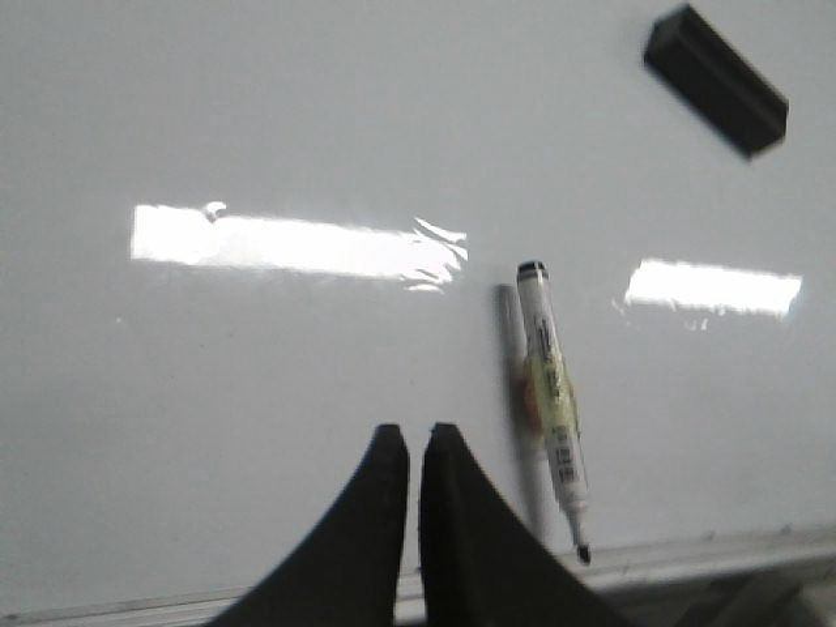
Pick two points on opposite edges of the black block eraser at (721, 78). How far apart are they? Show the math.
Physical span ≈ 5.0 cm
Edge pixels: (691, 109), (742, 57)
Span in pixels = √((742 - 691)² + (109 - 57)²) = 73 px
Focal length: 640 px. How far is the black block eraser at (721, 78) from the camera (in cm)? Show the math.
Distance from the camera = focal length · physical span / span in pixels = 640 · 5.0 / 73 = 43.8 cm
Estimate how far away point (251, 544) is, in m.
0.23
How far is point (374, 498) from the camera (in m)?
0.09
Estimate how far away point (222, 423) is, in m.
0.23
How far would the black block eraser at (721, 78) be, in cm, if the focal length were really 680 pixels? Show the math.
Distance from the camera = focal length · physical span / span in pixels = 680 · 5.0 / 73 = 46.6 cm
